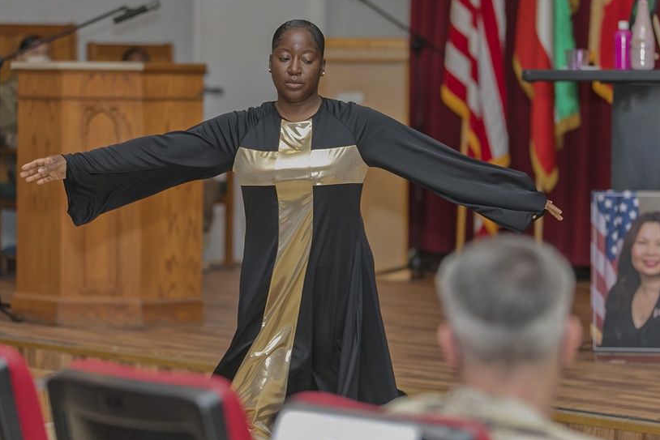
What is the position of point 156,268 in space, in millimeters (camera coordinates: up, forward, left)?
(-241, 10625, 861)

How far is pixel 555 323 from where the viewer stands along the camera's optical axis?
8.58 ft

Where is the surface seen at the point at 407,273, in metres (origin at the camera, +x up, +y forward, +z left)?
(-0.34, 13.68, -0.49)

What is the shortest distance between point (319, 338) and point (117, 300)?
12.9ft

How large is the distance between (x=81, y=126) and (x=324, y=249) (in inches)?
155

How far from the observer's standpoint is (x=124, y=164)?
22.2ft

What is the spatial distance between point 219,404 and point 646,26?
6203 millimetres

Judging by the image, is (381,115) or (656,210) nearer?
(381,115)

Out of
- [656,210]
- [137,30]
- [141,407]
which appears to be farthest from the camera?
[137,30]

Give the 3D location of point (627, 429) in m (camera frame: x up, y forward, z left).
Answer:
(-0.71, 7.30, -1.02)

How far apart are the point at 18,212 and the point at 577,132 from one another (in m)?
4.03

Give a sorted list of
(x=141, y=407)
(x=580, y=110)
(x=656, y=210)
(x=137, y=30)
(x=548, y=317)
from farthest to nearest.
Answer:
1. (x=137, y=30)
2. (x=580, y=110)
3. (x=656, y=210)
4. (x=141, y=407)
5. (x=548, y=317)

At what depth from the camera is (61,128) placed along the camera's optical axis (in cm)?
1039

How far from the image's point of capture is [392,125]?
21.8ft

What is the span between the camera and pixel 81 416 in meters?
3.35

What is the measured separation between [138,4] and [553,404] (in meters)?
9.27

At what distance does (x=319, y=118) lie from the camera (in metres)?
6.58

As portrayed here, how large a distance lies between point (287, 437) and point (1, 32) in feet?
40.9

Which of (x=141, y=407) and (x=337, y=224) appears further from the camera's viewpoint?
(x=337, y=224)

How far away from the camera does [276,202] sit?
663cm

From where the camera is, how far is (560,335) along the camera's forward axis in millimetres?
2645

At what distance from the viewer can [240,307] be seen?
22.4ft

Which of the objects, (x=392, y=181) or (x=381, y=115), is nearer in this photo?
(x=381, y=115)
